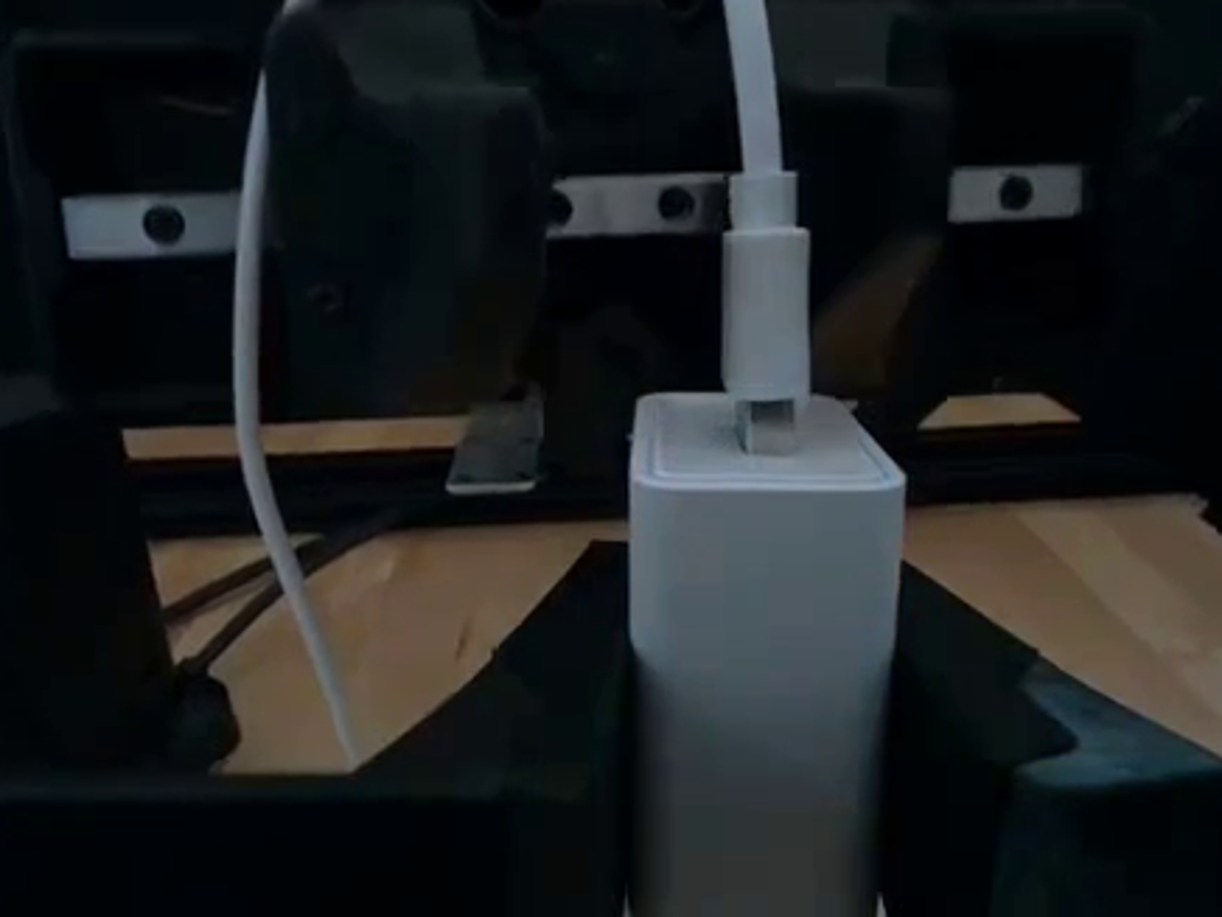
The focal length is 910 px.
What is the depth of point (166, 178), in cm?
15.1
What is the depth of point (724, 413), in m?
0.098
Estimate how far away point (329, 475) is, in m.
0.542
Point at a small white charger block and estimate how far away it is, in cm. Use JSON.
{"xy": [766, 534], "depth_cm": 7.7}
